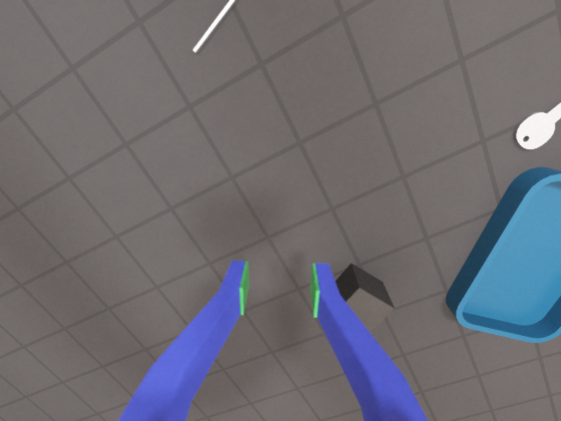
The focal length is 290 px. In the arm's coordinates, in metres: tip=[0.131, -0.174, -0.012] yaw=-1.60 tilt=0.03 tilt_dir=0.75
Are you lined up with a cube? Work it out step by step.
Cube: pixel (365, 296)
Going straight down, the gripper lands at: (283, 227)
Error right in the picture ≈ 0.059 m
Error up in the picture ≈ -0.035 m
Picture right, in the arm's axes = (cos(yaw), sin(yaw)) = (cos(-1.60), sin(-1.60)) = (-0.029, -1.000)
Picture up, in the arm's axes = (-sin(yaw), cos(yaw)) = (1.000, -0.029)
Move = error right × picture right + error up × picture up = 0.059 × (-0.029, -1.000) + (-0.035) × (1.000, -0.029) = (-0.037, -0.058) m
Target = tip + move = (0.131, -0.174) + (-0.037, -0.058) = (0.094, -0.232) m
Distance to move = √((-0.037)² + (-0.058)²) = 0.069 m
Lined up (within 0.02 m)? 0.069 ≥ 0.02, so no
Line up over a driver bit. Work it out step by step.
Driver bit: pixel (214, 24)
Going straight down, the gripper lands at: (283, 227)
Error right in the picture ≈ -0.043 m
Error up in the picture ≈ 0.129 m
Picture right, in the arm's axes = (cos(yaw), sin(yaw)) = (cos(-1.60), sin(-1.60)) = (-0.029, -1.000)
Picture up, in the arm's axes = (-sin(yaw), cos(yaw)) = (1.000, -0.029)
Move = error right × picture right + error up × picture up = -0.043 × (-0.029, -1.000) + 0.129 × (1.000, -0.029) = (0.130, 0.039) m
Target = tip + move = (0.131, -0.174) + (0.130, 0.039) = (0.261, -0.135) m
Distance to move = √(0.130² + 0.039²) = 0.136 m
Lined up before moving (within 0.02 m)? 0.136 ≥ 0.02, so no
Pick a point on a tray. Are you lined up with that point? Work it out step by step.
Tray: pixel (519, 266)
Going straight down, the gripper lands at: (283, 227)
Error right in the picture ≈ 0.180 m
Error up in the picture ≈ -0.024 m
Picture right, in the arm's axes = (cos(yaw), sin(yaw)) = (cos(-1.60), sin(-1.60)) = (-0.029, -1.000)
Picture up, in the arm's axes = (-sin(yaw), cos(yaw)) = (1.000, -0.029)
Move = error right × picture right + error up × picture up = 0.180 × (-0.029, -1.000) + (-0.024) × (1.000, -0.029) = (-0.029, -0.179) m
Target = tip + move = (0.131, -0.174) + (-0.029, -0.179) = (0.102, -0.353) m
Distance to move = √((-0.029)² + (-0.179)²) = 0.181 m
Lined up (within 0.02 m)? 0.181 ≥ 0.02, so no
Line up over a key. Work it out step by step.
Key: pixel (536, 127)
Going straight down, the gripper lands at: (283, 227)
Error right in the picture ≈ 0.157 m
Error up in the picture ≈ 0.078 m
Picture right, in the arm's axes = (cos(yaw), sin(yaw)) = (cos(-1.60), sin(-1.60)) = (-0.029, -1.000)
Picture up, in the arm's axes = (-sin(yaw), cos(yaw)) = (1.000, -0.029)
Move = error right × picture right + error up × picture up = 0.157 × (-0.029, -1.000) + 0.078 × (1.000, -0.029) = (0.073, -0.159) m
Target = tip + move = (0.131, -0.174) + (0.073, -0.159) = (0.204, -0.333) m
Distance to move = √(0.073² + (-0.159)²) = 0.175 m
Lined up before moving (within 0.02 m)? 0.175 ≥ 0.02, so no
